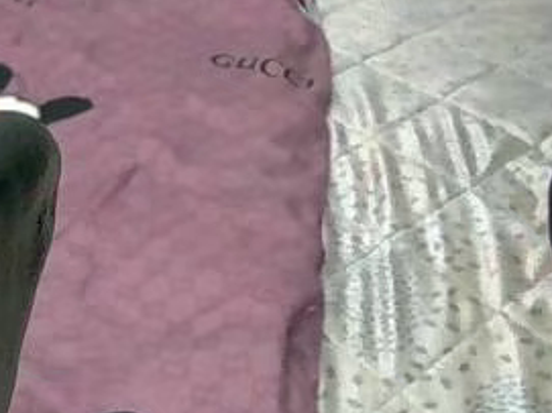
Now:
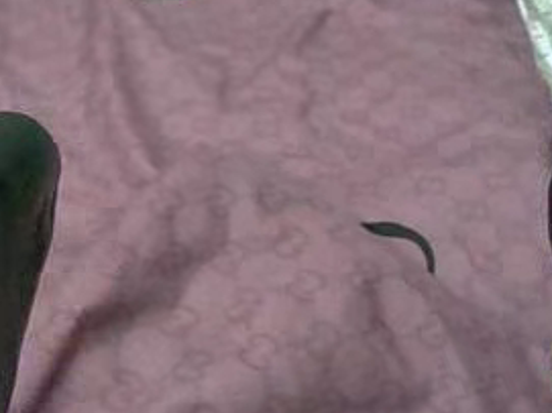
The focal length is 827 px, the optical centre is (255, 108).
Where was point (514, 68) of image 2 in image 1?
[286, 229]
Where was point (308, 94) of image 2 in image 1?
[90, 268]
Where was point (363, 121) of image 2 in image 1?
[134, 296]
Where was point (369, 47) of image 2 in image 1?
[160, 210]
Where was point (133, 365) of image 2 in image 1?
out of view
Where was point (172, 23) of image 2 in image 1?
out of view
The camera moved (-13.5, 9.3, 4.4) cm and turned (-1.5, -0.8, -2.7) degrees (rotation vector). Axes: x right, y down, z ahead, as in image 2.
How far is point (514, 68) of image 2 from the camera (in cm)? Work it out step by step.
Match in image 1: (286, 229)
Lens distortion: small
Without the rotation = (286, 229) rotated by (1.5, 0.8, 2.7) degrees = (292, 209)
Disparity in x = 292 − 514 = -222 px
Pixels from centre = 292 − 255 = 37 px
Depth = (focal length × move right − pixels from centre × move ahead) ÷ disparity = (827 × (-13.5) − 37 × 4.4) ÷ (-222) = (-11164.5 − 162.8) ÷ (-222) = -11327.3 ÷ (-222) = 51.0 cm
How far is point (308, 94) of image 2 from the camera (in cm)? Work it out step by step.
Match in image 1: (90, 268)
Lens distortion: small
Without the rotation = (90, 268) rotated by (1.5, 0.8, 2.7) degrees = (96, 238)
Disparity in x = 96 − 308 = -212 px
Pixels from centre = 96 − 255 = -159 px
Depth = (focal length × move right − pixels from centre × move ahead) ÷ disparity = (827 × (-13.5) − (-159) × 4.4) ÷ (-212) = (-11164.5 − (-699.6)) ÷ (-212) = -10464.9 ÷ (-212) = 49.4 cm
